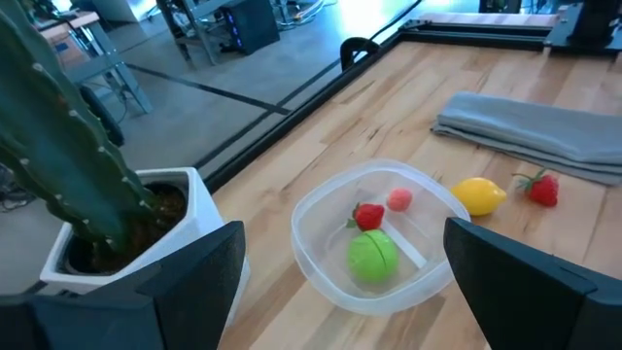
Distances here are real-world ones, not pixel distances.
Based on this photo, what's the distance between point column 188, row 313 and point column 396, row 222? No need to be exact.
About 0.34 m

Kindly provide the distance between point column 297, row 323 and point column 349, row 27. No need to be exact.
About 3.84 m

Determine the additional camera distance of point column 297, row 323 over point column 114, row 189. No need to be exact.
About 0.08 m

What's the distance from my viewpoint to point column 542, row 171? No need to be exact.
About 0.36 m

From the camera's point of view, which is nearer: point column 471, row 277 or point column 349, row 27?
Point column 471, row 277

